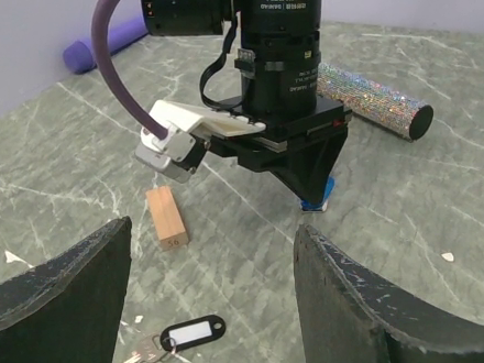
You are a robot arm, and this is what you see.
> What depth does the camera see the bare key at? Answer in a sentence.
The estimated depth of the bare key from the camera is 0.341 meters.
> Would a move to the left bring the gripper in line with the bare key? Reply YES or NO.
YES.
